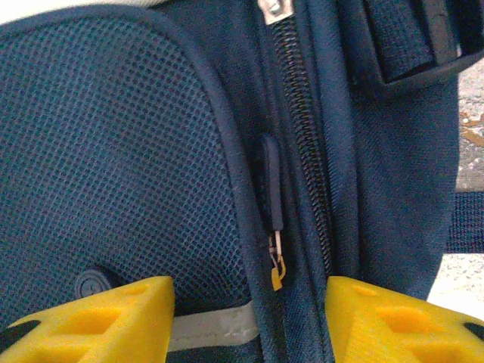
The gripper is, relative to the metal zipper slider located at (280, 13) in this image, on the left.
In the frame, the buckle located at (361, 54) relative to the metal zipper slider located at (280, 13) is on the right.
The vertical direction in the image that takes the gripper toward the buckle located at (361, 54) is up.
